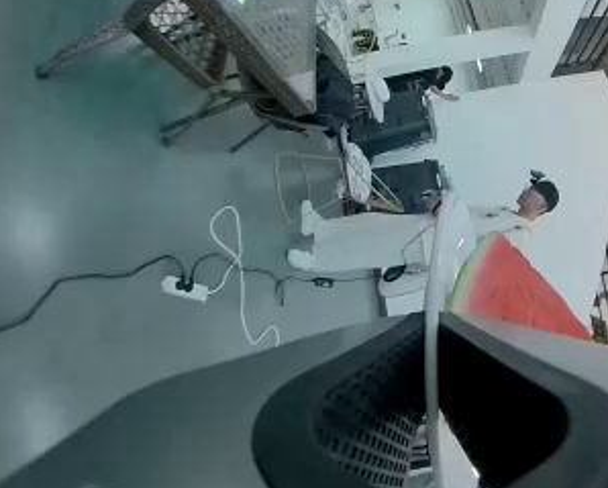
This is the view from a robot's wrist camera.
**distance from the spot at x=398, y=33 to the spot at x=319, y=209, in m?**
5.48

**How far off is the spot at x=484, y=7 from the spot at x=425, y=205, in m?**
4.54

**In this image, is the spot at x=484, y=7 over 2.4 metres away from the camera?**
Yep

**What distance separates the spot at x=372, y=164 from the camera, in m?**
3.69

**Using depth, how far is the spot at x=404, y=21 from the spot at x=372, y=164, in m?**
4.47

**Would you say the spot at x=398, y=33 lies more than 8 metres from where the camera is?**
Nope

